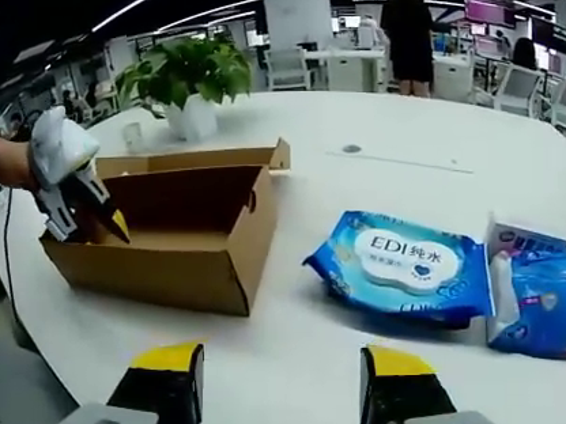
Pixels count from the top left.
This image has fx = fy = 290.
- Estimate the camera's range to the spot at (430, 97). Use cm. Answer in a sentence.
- The z-distance from the camera to the spot at (430, 97) is 249.1 cm.
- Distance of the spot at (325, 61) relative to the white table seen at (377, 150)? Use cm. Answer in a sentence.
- A straight line from the white table seen at (377, 150) to the spot at (325, 61) would be 300.5 cm long.
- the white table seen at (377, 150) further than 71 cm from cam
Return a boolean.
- False
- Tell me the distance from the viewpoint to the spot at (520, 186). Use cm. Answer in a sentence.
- The camera depth at the spot at (520, 186) is 39.4 cm.
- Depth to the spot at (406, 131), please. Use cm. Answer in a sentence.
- The distance between the lens and the spot at (406, 131) is 64.7 cm.
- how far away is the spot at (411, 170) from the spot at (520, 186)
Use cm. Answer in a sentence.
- The Euclidean distance from the spot at (520, 186) to the spot at (411, 170) measures 22.2 cm.
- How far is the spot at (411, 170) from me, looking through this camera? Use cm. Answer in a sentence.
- The depth of the spot at (411, 170) is 47.7 cm.
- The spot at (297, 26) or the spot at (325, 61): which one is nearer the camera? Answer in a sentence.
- In the comparison between the spot at (297, 26) and the spot at (325, 61), the closer to the camera is the spot at (325, 61).
